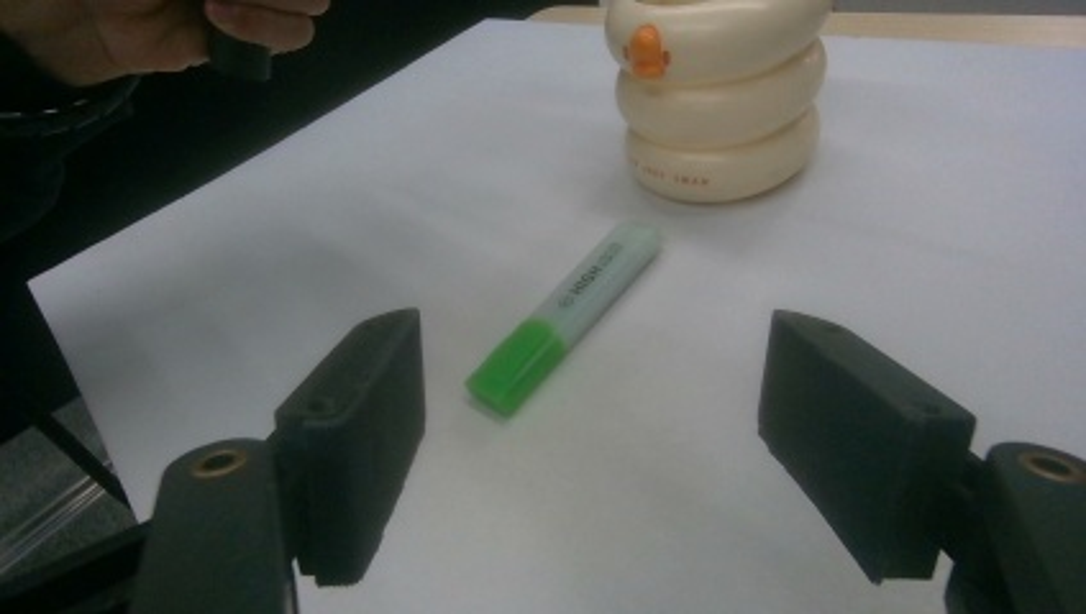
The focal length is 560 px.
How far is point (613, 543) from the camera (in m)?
0.181
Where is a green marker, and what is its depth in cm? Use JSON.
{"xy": [526, 356], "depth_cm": 22.9}
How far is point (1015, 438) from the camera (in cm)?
17.3
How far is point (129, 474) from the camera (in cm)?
25.5
